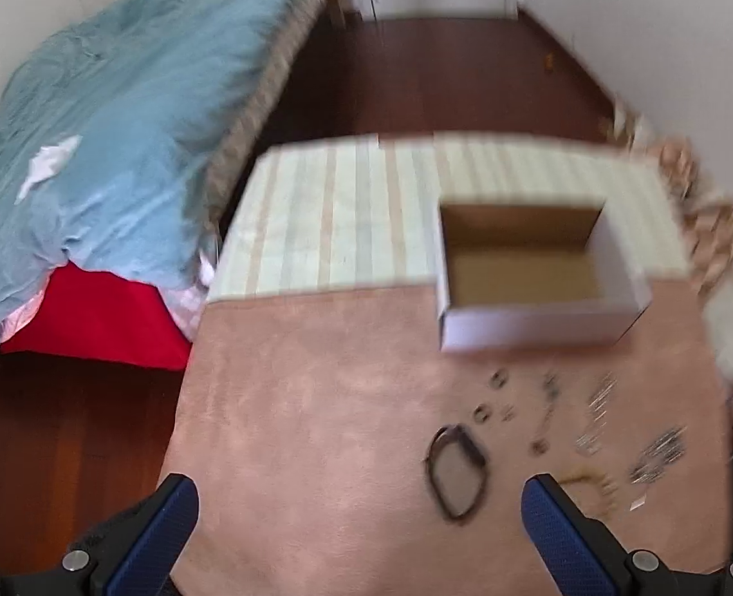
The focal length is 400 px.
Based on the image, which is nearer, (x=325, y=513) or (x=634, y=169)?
(x=325, y=513)

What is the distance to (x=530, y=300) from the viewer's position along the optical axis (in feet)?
1.18

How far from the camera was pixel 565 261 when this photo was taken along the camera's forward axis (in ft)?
1.24

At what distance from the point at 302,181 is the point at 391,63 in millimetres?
1412

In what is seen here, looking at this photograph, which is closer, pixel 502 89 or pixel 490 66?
pixel 502 89

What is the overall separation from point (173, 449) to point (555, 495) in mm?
360

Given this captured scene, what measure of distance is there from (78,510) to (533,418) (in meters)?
1.07

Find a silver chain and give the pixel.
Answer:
(658, 459)

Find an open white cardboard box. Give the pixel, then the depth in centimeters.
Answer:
[535, 272], 37.6 centimeters

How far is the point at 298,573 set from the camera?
0.26 meters

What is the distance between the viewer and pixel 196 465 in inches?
12.74

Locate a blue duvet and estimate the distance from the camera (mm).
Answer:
(98,182), 383 mm

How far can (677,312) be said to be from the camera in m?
0.33

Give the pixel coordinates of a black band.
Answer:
(455,479)

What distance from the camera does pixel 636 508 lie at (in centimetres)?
24.6

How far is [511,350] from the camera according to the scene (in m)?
0.34

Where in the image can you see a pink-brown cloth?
(323,440)

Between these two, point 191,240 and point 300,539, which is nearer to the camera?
point 300,539

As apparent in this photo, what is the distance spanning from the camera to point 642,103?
966 millimetres

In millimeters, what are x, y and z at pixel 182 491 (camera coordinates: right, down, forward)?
(-50, 51, 88)

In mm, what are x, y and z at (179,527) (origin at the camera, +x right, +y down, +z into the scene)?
(-50, 59, 83)

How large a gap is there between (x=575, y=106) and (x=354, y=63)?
96.8 centimetres
